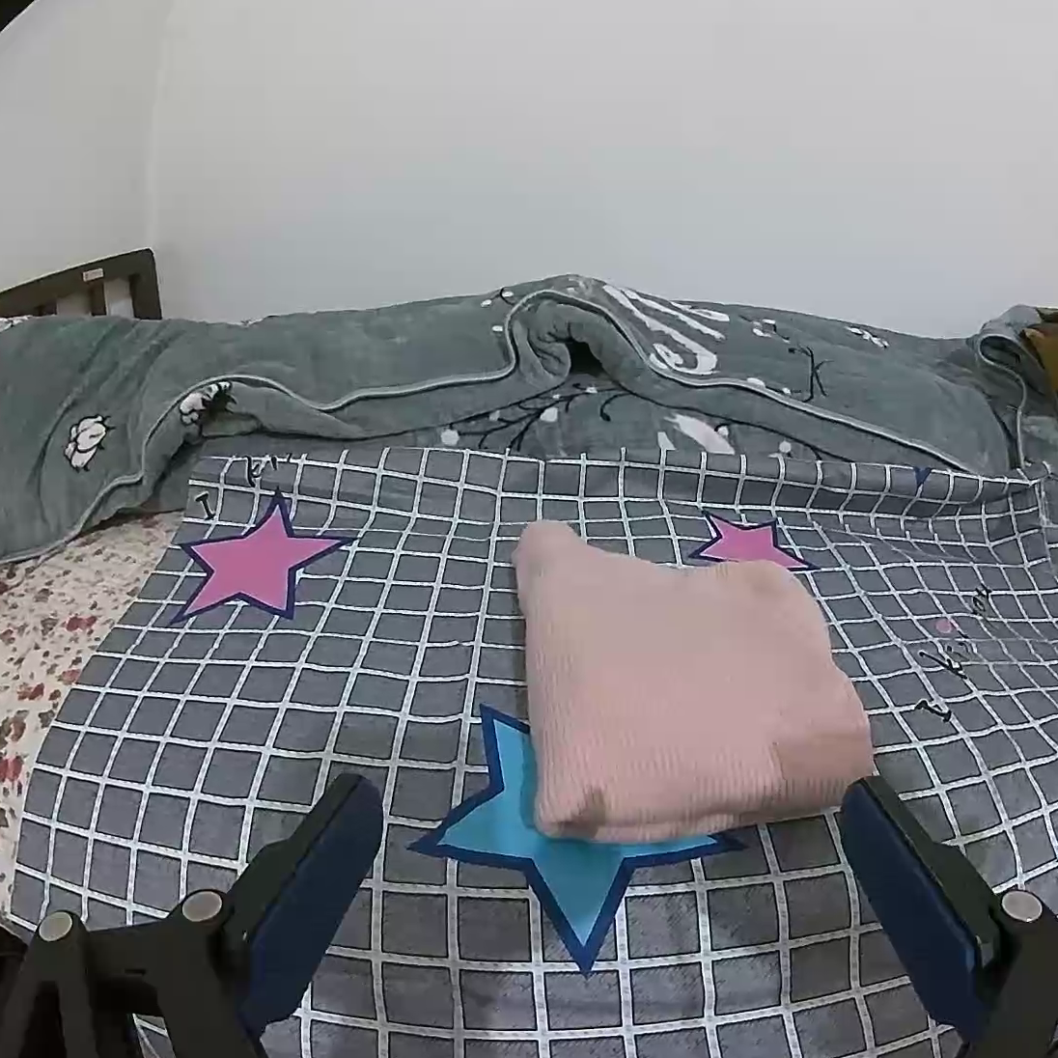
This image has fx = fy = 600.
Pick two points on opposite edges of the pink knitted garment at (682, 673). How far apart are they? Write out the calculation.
Physical size ~ 18.6 cm
Edge pixels: (527, 687), (833, 660)
Apparent size = sqrt((833 - 527)**2 + (687 - 660)**2) = 307 px
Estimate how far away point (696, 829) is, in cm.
30.2
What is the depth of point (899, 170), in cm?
71.8
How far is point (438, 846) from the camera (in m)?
0.293
